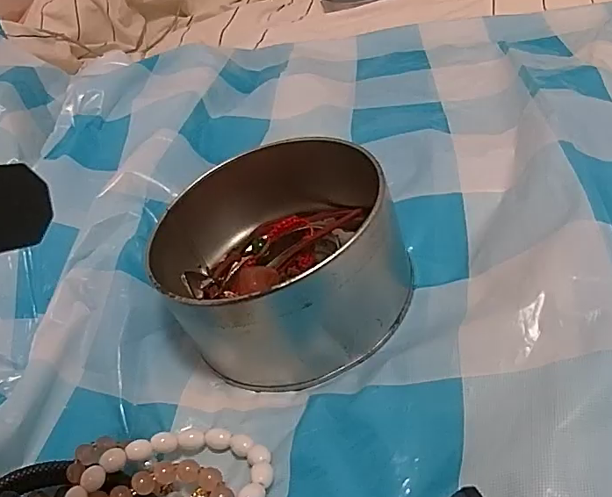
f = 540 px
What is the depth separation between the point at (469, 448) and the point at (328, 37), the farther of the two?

33.9 cm

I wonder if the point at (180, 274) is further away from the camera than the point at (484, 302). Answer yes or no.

yes

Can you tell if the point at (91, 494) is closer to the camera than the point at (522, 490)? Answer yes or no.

no

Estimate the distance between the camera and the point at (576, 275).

15.9 cm

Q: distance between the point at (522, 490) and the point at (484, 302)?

6.8 cm

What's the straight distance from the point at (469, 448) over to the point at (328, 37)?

42.2 cm

